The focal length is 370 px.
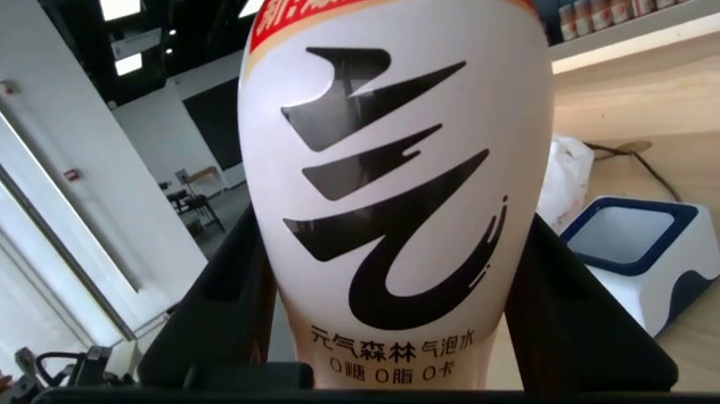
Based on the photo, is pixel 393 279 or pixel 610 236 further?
pixel 610 236

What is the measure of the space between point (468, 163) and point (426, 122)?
11 mm

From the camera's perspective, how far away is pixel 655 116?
57.8cm

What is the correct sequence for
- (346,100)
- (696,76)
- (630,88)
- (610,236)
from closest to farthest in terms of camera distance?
1. (346,100)
2. (610,236)
3. (696,76)
4. (630,88)

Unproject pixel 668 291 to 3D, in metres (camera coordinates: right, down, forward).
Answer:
(0.241, 0.071, 0.295)

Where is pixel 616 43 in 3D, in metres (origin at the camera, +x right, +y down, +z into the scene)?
(0.334, -0.206, 0.490)

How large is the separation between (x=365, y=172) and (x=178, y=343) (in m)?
0.047

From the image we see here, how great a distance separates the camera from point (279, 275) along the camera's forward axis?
0.285 ft

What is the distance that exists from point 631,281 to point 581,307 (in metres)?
0.266

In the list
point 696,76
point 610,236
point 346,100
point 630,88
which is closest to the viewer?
point 346,100

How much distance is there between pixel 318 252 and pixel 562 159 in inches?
21.16

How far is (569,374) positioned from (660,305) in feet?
0.988

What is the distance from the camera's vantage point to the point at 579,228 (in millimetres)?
368

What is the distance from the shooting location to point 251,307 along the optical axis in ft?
0.258

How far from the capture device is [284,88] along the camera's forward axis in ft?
0.210

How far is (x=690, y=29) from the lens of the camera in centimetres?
42.2

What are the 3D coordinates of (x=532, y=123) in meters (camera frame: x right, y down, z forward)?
(0.031, -0.014, 0.068)

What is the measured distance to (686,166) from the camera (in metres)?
0.486

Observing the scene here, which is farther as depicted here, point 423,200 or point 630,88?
point 630,88

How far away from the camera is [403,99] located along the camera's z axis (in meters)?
0.061

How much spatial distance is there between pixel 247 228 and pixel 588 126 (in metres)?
0.733

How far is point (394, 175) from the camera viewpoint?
0.065 metres

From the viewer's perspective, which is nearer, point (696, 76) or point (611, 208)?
point (611, 208)
